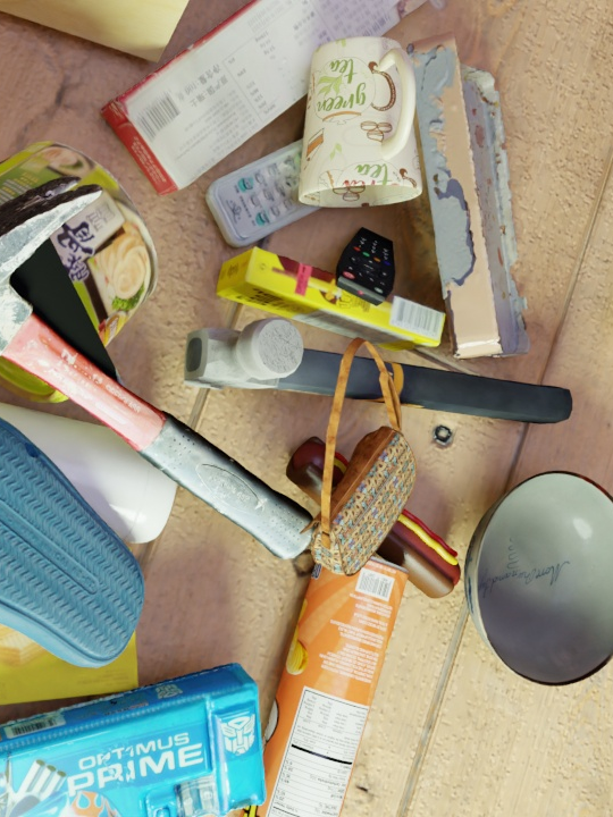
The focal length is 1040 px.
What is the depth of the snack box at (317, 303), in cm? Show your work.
Edges: (221, 266), (441, 337)
True size across the view ≈ 16.0 cm
Size in pixels = √((441 − 221)² + (337 − 266)²) = 231 px
Depth = focal length × true size / size in pixels = 1040 × 16.0 / 231 = 72.0 cm
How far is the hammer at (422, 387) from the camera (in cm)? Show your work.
Edges: (183, 353), (571, 395)
True size across the view ≈ 26.5 cm
Size in pixels = √((571 − 183)² + (395 − 353)²) = 390 px
Depth = focal length × true size / size in pixels = 1040 × 26.5 / 390 = 70.7 cm
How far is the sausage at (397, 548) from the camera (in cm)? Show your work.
Edges: (295, 450), (456, 584)
True size across the view ≈ 14.8 cm
Size in pixels = √((456 − 295)² + (584 − 450)²) = 209 px
Depth = focal length × true size / size in pixels = 1040 × 14.8 / 209 = 73.6 cm
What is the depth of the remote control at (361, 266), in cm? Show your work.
Edges: (383, 236), (355, 295)
True size across the view ≈ 4.5 cm
Size in pixels = √((383 − 355)² + (295 − 236)²) = 65 px
Depth = focal length × true size / size in pixels = 1040 × 4.5 / 65 = 72.0 cm
